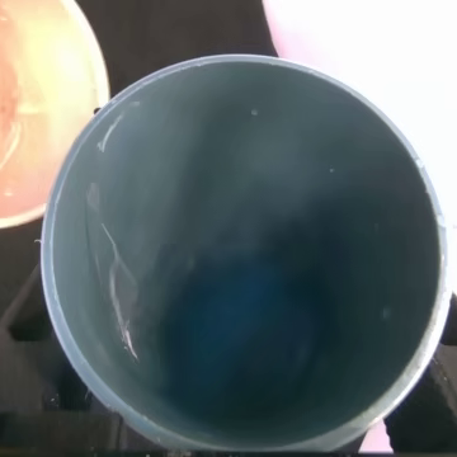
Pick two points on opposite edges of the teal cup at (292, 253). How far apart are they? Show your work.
True span ~ 7.1 cm
Opposite edges: (41, 253), (446, 253)
Span in pixels = 446 - 41 = 405 px
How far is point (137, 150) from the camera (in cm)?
9.5
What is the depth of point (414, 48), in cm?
35.7
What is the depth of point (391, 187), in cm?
8.4
